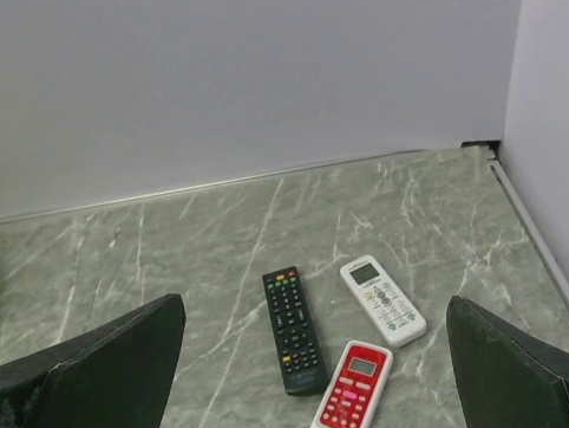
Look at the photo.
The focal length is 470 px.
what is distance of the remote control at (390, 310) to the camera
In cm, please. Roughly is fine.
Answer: 54 cm
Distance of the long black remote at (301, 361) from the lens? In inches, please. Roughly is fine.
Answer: 20 in
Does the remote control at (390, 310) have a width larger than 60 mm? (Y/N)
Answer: N
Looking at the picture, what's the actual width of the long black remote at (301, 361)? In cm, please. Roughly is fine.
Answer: 4 cm
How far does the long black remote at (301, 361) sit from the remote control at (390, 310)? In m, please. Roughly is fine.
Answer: 0.12 m
